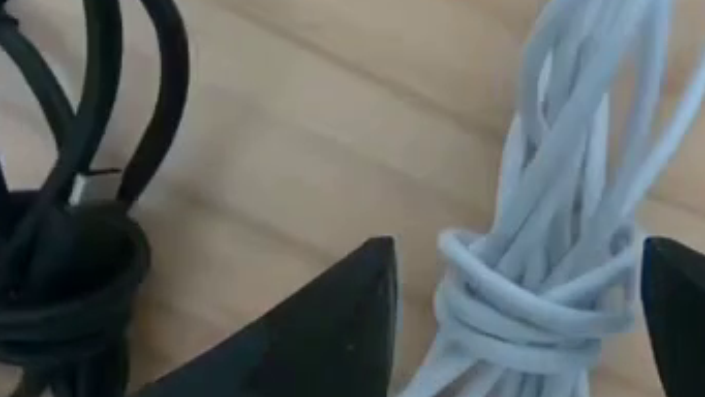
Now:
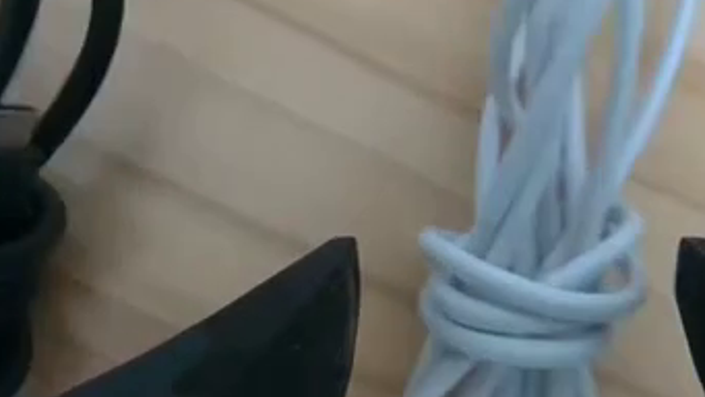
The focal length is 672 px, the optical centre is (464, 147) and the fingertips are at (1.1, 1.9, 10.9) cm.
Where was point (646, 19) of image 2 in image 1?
[669, 57]
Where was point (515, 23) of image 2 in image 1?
[543, 57]
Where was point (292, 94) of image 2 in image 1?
[341, 127]
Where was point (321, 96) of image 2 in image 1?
[366, 128]
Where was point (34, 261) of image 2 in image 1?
[126, 295]
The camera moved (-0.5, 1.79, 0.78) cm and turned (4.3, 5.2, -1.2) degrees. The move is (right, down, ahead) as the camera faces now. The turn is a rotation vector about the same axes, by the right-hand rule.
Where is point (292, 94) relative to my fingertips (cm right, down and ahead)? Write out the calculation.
Match in image 1: (341, 127)
Lens distortion: small
Corrected for the turn = (341, 127) rotated by (-4.3, -5.2, 1.2) degrees = (277, 174)
Shift in y = 174 − 94 = 80 px
Pixels from centre = 174 − 147 = 27 px
Depth = (focal length × move down − pixels from centre × move ahead) ÷ shift = (672 × 1.79 − 27 × 0.78) ÷ 80 = (1202.88 − 21.06) ÷ 80 = 1181.82 ÷ 80 = 14.8 cm
Right of the camera = (x − centre x) × depth ÷ focal length = (292 − 464) × 14.8 ÷ 672 = -3.8 cm
Down from the camera = (y − centre y) × depth ÷ focal length = (94 − 147) × 14.8 ÷ 672 = -1.2 cm
From the fingertips = (right, down, depth) − fingertips = (-3.8, -1.2, 14.8) − (1.1, 1.9, 10.9) = (-4.9, -3.1, 3.9) cm
Between the fingers? no
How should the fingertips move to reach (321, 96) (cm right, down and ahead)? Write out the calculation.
Match in image 1: (366, 128)
Lens distortion: small
Corrected for the turn = (366, 128) rotated by (-4.3, -5.2, 1.2) degrees = (302, 176)
Shift in y = 176 − 96 = 80 px
Pixels from centre = 176 − 147 = 29 px
Depth = (focal length × move down − pixels from centre × move ahead) ÷ shift = (672 × 1.79 − 29 × 0.78) ÷ 80 = (1202.88 − 22.62) ÷ 80 = 1180.26 ÷ 80 = 14.8 cm
Right of the camera = (x − centre x) × depth ÷ focal length = (321 − 464) × 14.8 ÷ 672 = -3.1 cm
Down from the camera = (y − centre y) × depth ÷ focal length = (96 − 147) × 14.8 ÷ 672 = -1.1 cm
From the fingertips = (right, down, depth) − fingertips = (-3.1, -1.1, 14.8) − (1.1, 1.9, 10.9) = (-4.2, -3.0, 3.9) cm
Between the fingers? no
